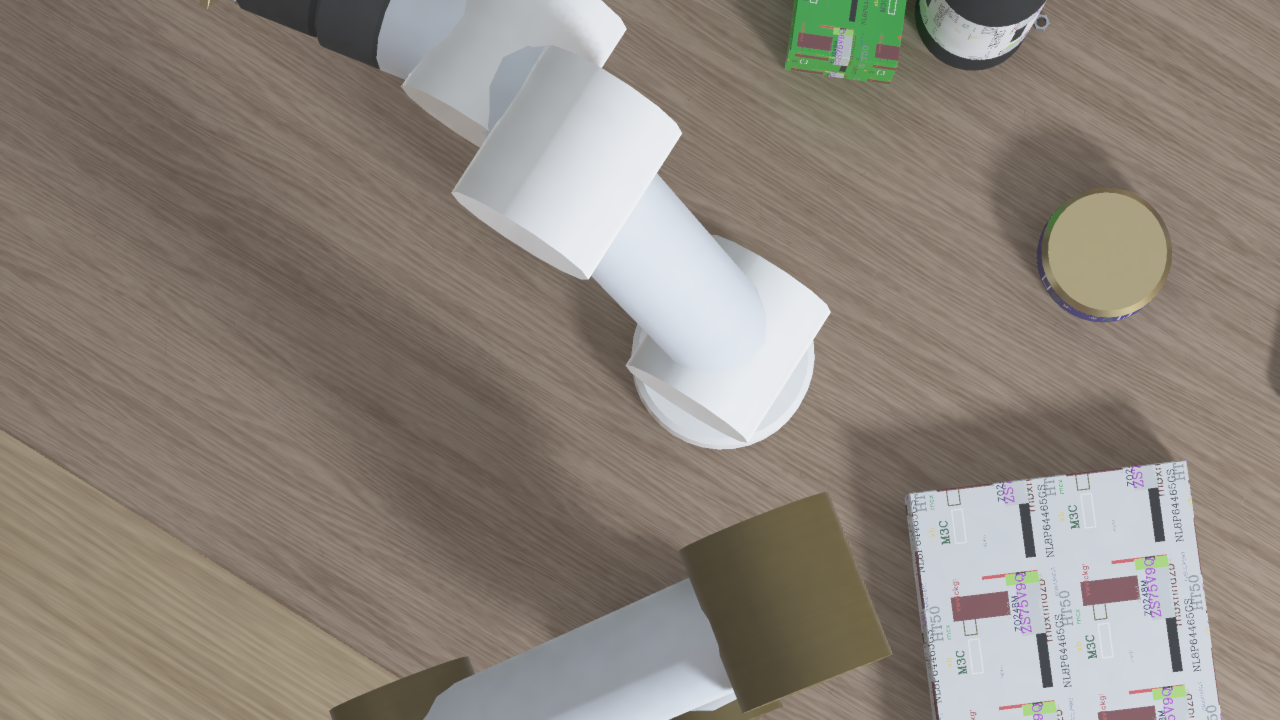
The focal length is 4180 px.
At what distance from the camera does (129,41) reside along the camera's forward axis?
8.992 ft

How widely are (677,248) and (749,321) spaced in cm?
14.4

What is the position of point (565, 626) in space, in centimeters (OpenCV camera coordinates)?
(-4.8, 17.2, 270.3)

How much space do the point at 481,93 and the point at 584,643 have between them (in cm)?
34.0

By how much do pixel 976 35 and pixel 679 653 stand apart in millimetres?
647

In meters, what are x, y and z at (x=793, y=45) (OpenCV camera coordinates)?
(0.098, -0.202, 2.678)

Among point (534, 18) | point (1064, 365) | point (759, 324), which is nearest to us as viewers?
point (534, 18)

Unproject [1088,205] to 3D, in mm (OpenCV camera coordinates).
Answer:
(290, -100, 2703)

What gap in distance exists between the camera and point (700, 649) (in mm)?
2115

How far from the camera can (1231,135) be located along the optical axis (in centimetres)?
274.6

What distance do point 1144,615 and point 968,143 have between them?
33.1cm

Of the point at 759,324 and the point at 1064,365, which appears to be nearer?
the point at 759,324

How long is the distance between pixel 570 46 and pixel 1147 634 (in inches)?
23.74

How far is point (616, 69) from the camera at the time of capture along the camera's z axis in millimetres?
2744

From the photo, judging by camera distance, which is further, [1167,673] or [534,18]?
[1167,673]

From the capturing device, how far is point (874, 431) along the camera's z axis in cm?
272.0

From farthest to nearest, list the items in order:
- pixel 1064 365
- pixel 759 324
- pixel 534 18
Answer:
pixel 1064 365, pixel 759 324, pixel 534 18

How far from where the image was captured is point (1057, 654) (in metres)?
2.668

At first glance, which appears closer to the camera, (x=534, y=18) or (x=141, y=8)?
(x=534, y=18)

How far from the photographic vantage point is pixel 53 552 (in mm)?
3388

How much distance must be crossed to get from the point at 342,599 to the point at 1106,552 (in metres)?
0.493

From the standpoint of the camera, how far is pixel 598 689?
7.093 feet

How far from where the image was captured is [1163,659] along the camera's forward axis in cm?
266.9
